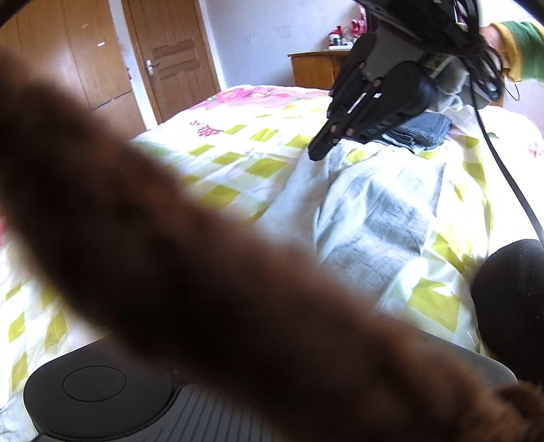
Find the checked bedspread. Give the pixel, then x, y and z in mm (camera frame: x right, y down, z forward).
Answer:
(237,162), at (-69, -142, 484)

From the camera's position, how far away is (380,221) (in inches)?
11.63

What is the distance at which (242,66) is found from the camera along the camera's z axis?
2378mm

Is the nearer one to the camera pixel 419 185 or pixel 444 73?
pixel 444 73

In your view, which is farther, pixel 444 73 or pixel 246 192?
pixel 246 192

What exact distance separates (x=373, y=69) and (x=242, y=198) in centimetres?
26.0

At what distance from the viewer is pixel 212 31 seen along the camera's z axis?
90.42 inches

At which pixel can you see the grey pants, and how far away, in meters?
[374,217], 0.305 meters

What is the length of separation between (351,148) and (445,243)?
0.870 ft

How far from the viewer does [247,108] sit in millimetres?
803

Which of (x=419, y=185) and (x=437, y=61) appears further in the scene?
(x=419, y=185)

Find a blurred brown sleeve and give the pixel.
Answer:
(210, 271)

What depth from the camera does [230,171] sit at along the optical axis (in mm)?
461

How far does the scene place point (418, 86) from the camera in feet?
0.43

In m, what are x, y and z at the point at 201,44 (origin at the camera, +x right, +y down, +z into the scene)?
(-0.855, -2.269, 2.305)

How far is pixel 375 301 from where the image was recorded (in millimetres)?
213

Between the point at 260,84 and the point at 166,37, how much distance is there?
4.120 ft

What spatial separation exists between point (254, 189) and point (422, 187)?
10.17 inches

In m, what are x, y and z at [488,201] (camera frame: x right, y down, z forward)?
(0.324, -0.051, 0.278)

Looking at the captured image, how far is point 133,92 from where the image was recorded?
1.70 m
